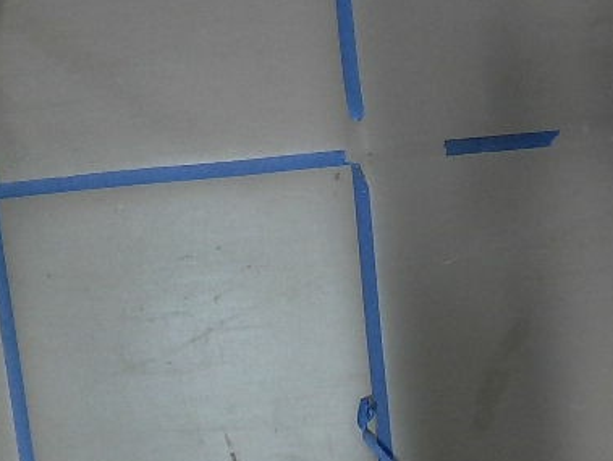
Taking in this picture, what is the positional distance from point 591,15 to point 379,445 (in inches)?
12.25

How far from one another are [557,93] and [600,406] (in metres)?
0.210

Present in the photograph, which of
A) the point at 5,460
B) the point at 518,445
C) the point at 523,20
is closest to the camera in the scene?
the point at 523,20

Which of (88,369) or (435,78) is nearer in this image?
(435,78)

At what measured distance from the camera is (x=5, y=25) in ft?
1.612

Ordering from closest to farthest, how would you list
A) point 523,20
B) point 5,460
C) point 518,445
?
point 523,20 < point 518,445 < point 5,460

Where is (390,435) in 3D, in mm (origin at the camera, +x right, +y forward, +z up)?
(56, 499, -138)

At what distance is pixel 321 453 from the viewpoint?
1.655ft

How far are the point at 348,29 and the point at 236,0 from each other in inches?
2.83

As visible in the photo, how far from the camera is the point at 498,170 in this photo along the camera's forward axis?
0.472 metres

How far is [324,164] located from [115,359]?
18.9cm

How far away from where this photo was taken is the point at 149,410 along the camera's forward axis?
1.678ft

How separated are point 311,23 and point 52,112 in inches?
6.83

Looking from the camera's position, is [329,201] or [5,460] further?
[5,460]

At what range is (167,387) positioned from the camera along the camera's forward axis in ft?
1.669

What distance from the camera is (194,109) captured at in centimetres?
48.6

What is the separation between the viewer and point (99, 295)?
0.506m

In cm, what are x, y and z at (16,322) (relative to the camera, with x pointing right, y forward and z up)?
(-18.9, 51.3, -6.1)

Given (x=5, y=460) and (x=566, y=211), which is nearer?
(x=566, y=211)

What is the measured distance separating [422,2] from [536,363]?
0.805 ft

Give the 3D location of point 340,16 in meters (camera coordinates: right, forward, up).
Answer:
(0.022, 0.471, 0.134)

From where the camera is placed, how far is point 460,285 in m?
0.483

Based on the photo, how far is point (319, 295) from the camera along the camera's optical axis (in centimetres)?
49.2
